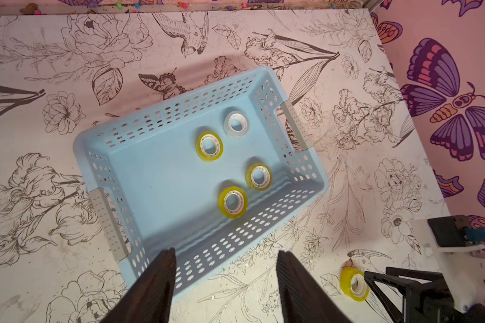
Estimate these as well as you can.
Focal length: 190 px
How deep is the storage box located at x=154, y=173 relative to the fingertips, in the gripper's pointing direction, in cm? approximately 20.3 cm
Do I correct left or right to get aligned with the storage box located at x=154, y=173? left
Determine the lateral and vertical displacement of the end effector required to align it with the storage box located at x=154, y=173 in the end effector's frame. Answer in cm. 11.7 cm left; 8.3 cm down
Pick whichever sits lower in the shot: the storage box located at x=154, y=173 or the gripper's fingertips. the gripper's fingertips
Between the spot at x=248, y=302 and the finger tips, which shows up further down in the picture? the spot at x=248, y=302
